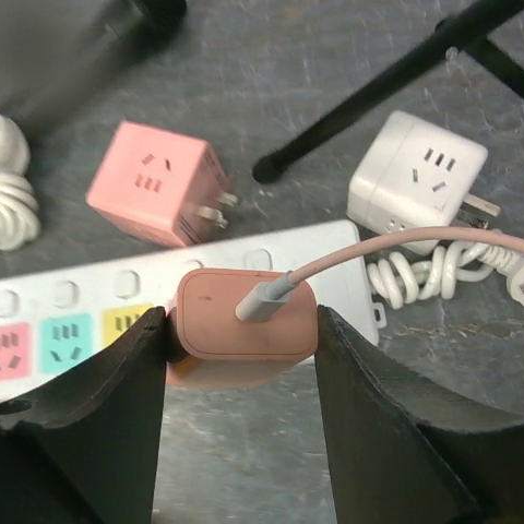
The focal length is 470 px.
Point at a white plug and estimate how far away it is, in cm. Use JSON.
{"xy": [415, 175], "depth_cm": 25.2}
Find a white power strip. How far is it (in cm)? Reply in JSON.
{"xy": [3, 332], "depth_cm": 29.9}
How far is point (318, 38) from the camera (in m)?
0.353
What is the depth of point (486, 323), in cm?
28.0
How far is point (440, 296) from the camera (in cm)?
28.8
